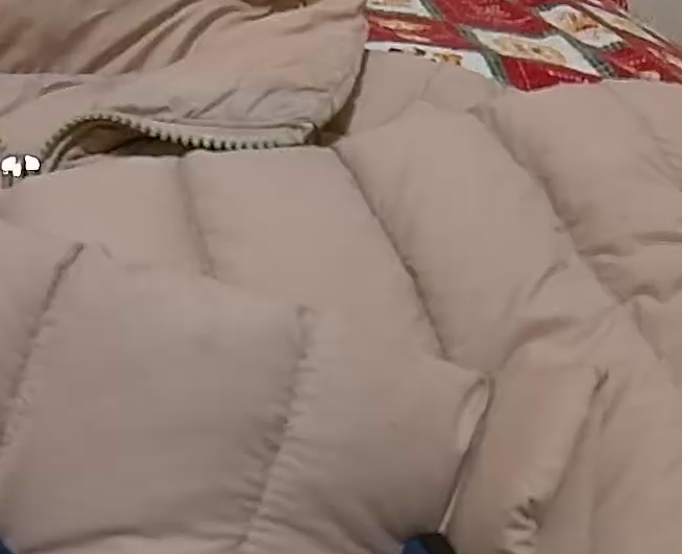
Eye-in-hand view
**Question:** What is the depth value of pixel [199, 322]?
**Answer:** roughly 118 millimetres

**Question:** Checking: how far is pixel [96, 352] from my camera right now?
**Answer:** roughly 114 millimetres

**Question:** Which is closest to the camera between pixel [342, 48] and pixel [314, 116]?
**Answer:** pixel [314, 116]

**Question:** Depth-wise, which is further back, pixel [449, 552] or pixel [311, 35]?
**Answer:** pixel [311, 35]

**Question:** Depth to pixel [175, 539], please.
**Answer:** roughly 101 millimetres

